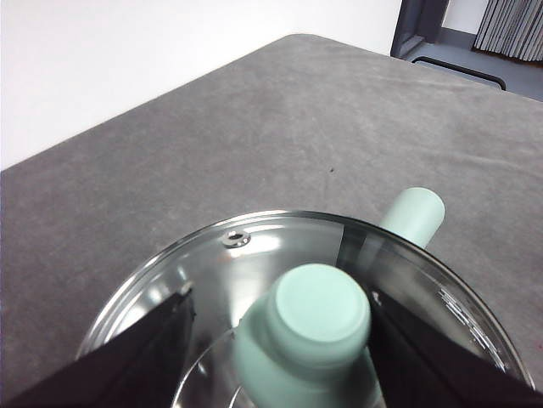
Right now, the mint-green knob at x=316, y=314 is 0.019 m from the gripper tips.
